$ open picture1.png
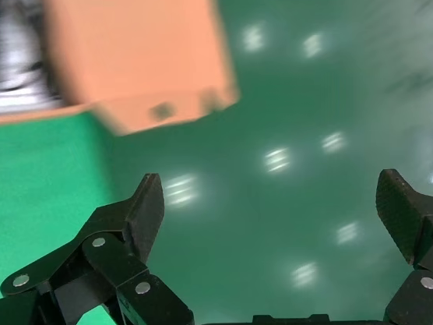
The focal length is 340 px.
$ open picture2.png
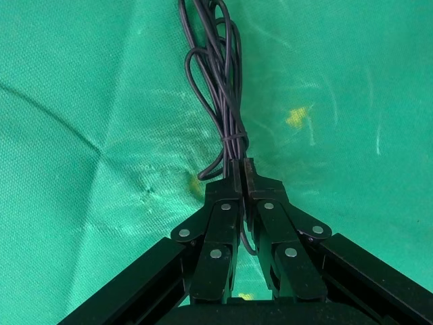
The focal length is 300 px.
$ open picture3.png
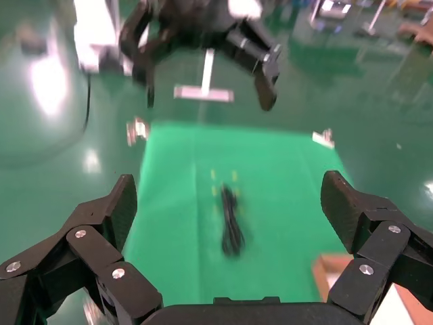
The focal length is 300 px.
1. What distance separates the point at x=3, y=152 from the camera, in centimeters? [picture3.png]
Approximately 66.6 cm.
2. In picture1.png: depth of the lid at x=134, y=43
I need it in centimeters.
Approximately 46.7 cm.
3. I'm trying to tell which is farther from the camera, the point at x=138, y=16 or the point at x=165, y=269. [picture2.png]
The point at x=138, y=16.
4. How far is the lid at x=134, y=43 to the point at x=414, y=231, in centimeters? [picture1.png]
Approximately 43.9 cm.
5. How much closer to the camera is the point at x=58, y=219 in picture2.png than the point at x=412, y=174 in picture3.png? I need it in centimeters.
67.2 cm.
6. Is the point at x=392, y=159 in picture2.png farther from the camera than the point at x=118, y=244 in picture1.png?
Yes.
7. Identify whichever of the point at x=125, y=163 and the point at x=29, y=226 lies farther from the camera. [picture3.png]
The point at x=125, y=163.
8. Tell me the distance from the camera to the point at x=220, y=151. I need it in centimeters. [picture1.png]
Approximately 64.0 cm.
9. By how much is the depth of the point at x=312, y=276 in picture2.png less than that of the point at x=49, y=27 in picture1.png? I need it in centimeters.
35.5 cm.
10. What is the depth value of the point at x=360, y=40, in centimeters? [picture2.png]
Approximately 19.7 cm.
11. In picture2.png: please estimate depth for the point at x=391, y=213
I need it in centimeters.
Approximately 23.8 cm.
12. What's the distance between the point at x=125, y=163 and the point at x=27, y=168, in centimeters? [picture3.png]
Approximately 21.3 cm.
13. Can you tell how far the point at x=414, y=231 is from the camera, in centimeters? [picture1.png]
Approximately 11.1 cm.
